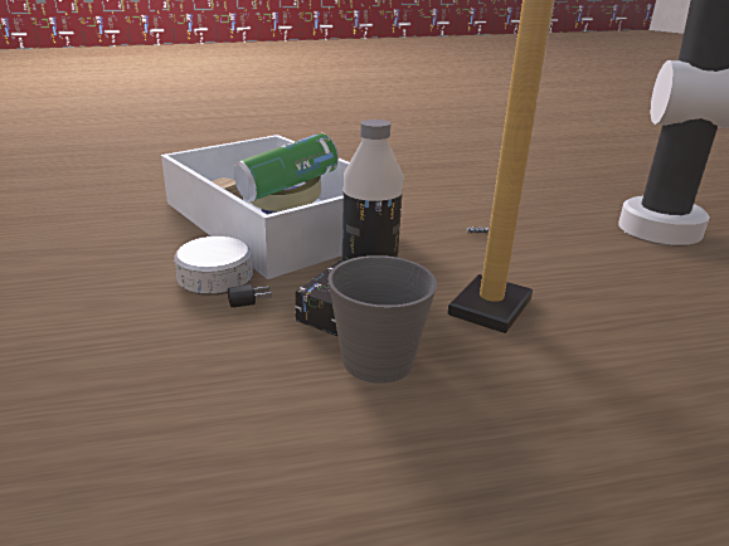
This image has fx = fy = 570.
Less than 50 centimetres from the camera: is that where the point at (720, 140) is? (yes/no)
No

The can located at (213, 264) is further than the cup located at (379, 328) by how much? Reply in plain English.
The front-to-back separation from the cup located at (379, 328) back to the can located at (213, 264) is 13.9 centimetres.

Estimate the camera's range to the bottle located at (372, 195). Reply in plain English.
The bottle located at (372, 195) sits 56.6 centimetres from the camera.

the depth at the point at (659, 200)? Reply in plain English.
In this image, the depth of the point at (659, 200) is roughly 75.0 centimetres.

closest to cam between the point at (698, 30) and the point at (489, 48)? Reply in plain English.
When the point at (698, 30) and the point at (489, 48) are compared by distance to the camera, the closer is the point at (698, 30).

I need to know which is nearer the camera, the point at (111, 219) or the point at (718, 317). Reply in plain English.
When the point at (111, 219) and the point at (718, 317) are compared by distance to the camera, the closer is the point at (718, 317).

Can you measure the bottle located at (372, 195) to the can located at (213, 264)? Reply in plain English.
The distance of the bottle located at (372, 195) from the can located at (213, 264) is about 18.1 centimetres.

